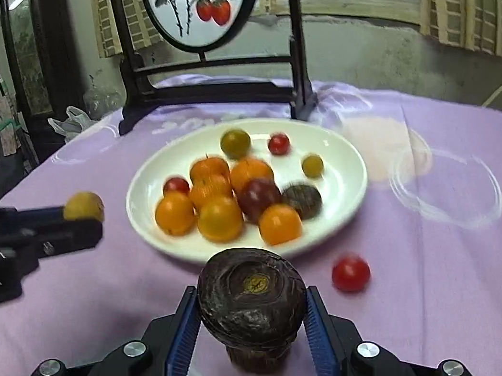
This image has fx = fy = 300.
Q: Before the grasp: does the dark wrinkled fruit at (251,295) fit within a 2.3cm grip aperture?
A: Nope.
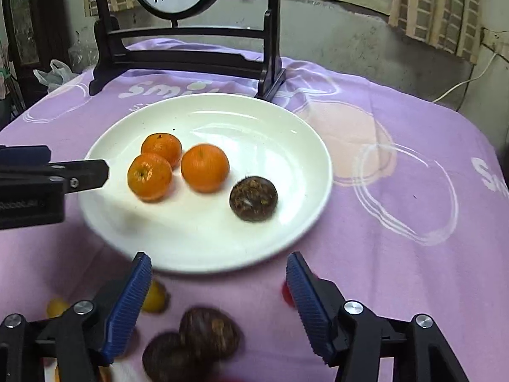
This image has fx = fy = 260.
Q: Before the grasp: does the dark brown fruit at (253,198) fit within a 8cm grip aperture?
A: Yep.
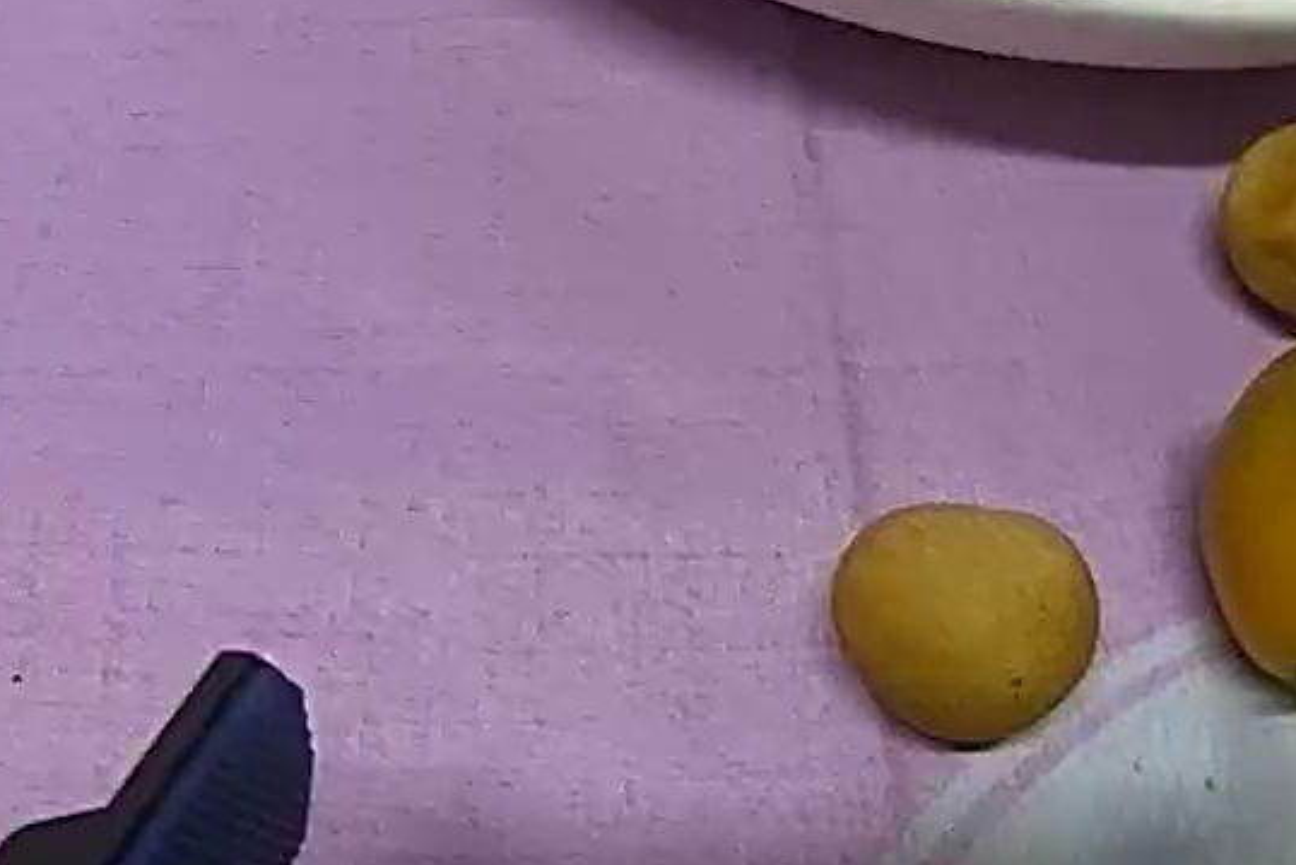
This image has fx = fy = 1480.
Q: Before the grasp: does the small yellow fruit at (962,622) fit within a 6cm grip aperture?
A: Yep.
